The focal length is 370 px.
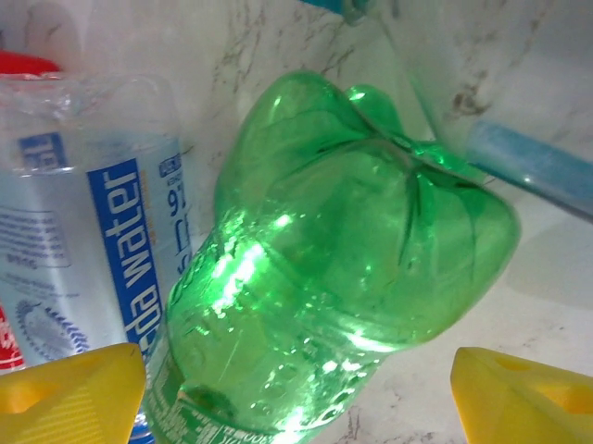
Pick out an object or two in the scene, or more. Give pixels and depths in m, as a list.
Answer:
- green bottle (343, 268): 0.075 m

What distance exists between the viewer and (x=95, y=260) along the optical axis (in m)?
0.101

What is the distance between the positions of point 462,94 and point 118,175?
9.4cm

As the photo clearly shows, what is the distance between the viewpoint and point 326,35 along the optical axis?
100 mm

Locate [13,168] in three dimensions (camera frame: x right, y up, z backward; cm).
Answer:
(-7.2, 1.4, -9.1)

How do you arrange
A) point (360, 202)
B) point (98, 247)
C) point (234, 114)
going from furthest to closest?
point (234, 114) > point (98, 247) > point (360, 202)

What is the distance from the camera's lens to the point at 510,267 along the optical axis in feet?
0.342

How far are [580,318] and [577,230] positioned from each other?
0.027 metres

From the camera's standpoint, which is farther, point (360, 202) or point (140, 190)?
point (140, 190)

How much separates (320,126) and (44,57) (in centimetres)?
13.1

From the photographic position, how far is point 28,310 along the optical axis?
0.112 m

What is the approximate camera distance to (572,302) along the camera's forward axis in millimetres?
102

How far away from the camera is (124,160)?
0.331 feet

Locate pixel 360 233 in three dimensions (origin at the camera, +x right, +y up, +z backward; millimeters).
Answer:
(13, -2, -75)

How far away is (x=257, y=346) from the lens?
8.3 centimetres

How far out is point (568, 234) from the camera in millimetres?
95

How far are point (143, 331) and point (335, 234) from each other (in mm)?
82

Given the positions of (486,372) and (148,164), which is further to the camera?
(148,164)
